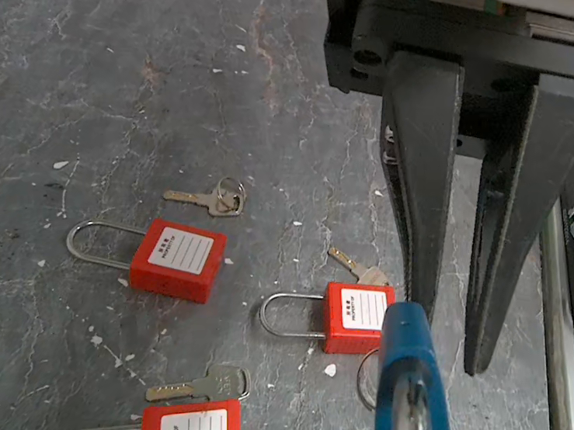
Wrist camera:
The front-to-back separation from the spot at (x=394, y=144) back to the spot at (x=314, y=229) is 259 mm.
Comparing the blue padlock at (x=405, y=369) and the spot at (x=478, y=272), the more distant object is the spot at (x=478, y=272).
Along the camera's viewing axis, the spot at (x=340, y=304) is 337 mm out.
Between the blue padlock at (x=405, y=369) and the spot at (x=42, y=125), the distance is 388 mm.
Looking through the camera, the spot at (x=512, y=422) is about 321 mm away.
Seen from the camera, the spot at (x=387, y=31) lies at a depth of 135 mm.
